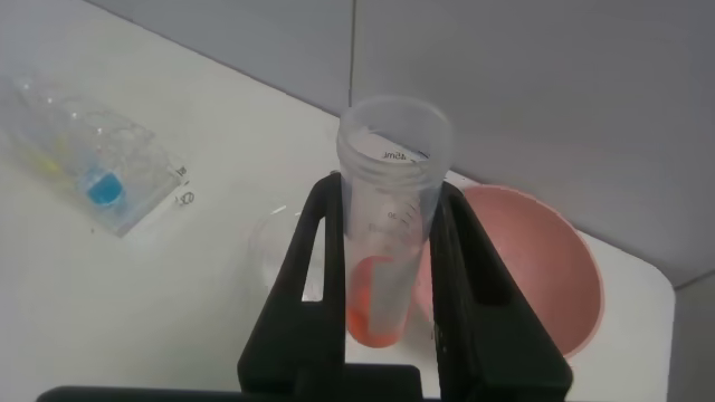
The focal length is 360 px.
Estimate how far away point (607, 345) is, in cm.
32.0
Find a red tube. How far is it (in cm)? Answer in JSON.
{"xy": [384, 223], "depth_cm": 11.3}
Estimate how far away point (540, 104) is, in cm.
30.8
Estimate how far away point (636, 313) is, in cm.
33.9
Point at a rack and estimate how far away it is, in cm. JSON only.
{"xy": [91, 156], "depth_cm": 35.3}
